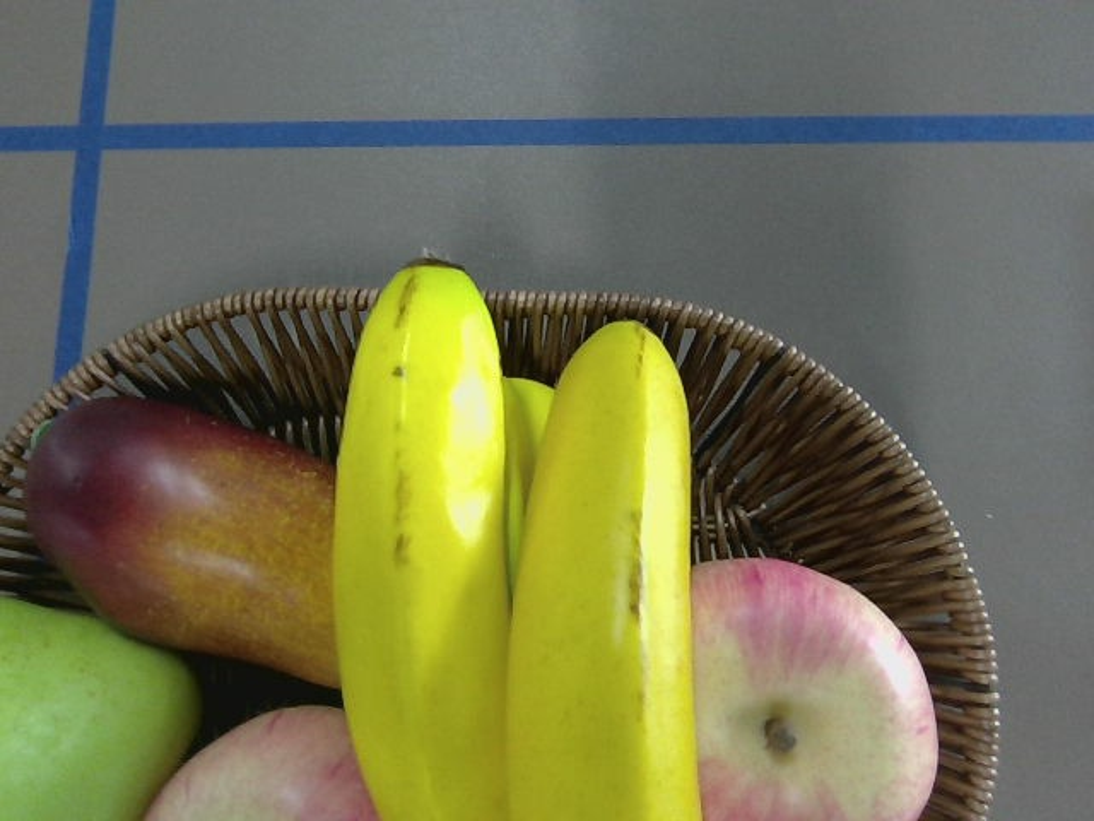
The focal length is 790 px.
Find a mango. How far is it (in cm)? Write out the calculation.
Position in the image: (180, 517)
Edges: (164, 645), (221, 419)
Size in the image = sqrt((221 - 164)^2 + (645 - 419)^2) = 233 px
True size ≈ 6.4 cm
Depth = focal length * true size / size in the image = 790 * 6.4 / 233 = 21.7 cm
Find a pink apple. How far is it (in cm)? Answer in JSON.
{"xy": [814, 710], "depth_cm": 18.0}
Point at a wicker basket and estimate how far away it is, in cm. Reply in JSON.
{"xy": [807, 479], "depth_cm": 25.1}
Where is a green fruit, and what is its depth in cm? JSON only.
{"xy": [99, 708], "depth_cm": 20.3}
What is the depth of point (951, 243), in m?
0.282
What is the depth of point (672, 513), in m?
0.180
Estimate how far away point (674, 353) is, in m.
0.242
